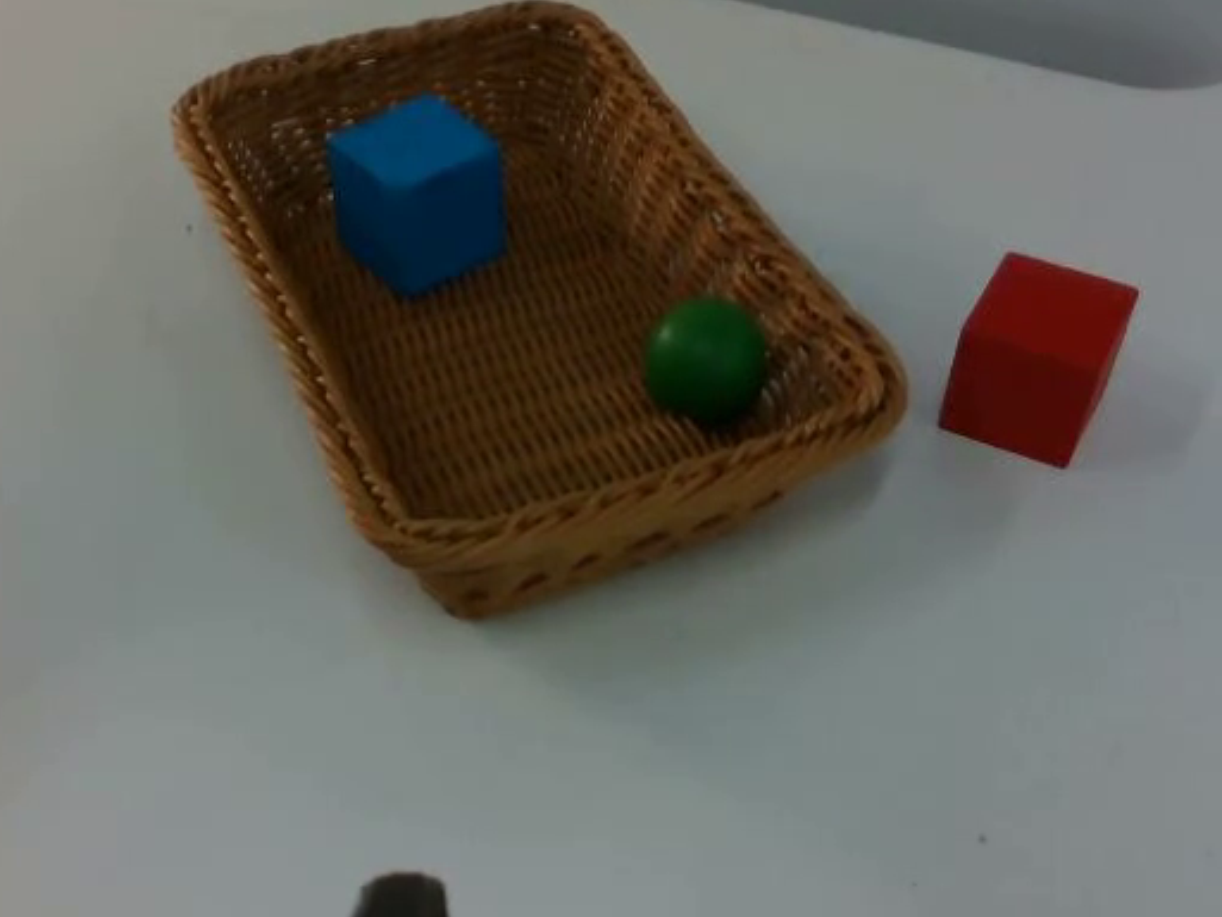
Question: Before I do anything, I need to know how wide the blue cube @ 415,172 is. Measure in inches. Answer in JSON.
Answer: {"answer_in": 2.9}

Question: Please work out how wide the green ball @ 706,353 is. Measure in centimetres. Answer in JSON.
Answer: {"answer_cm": 4.1}

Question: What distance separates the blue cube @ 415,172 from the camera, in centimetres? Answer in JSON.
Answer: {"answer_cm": 54.8}

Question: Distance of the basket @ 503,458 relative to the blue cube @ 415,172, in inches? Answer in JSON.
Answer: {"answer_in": 4.6}

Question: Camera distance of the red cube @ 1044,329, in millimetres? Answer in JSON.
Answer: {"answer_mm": 496}

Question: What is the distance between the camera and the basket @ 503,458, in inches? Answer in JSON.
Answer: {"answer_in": 20.6}

